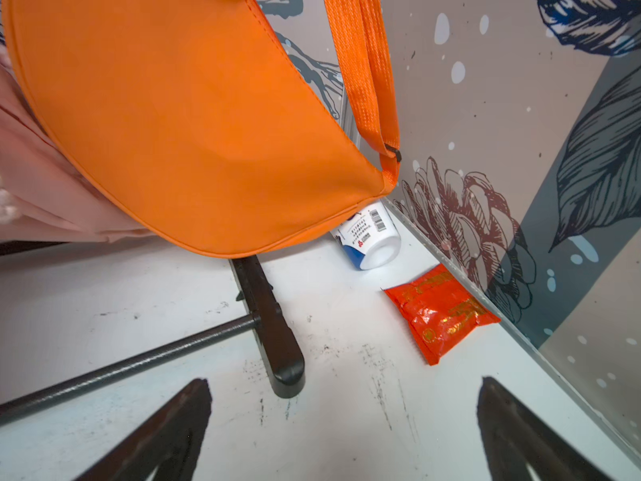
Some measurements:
<question>Guess how far point (500, 135) is from the lens. Use m.</question>
<answer>0.290</answer>
<question>is point (271, 441) more distant from the lens than point (321, 284)</question>
<answer>No</answer>
<question>Estimate the distance that separates point (321, 284) and point (515, 302). Use m.</question>
<answer>0.251</answer>
<question>the depth at point (515, 302) in m?</question>
<answer>0.328</answer>
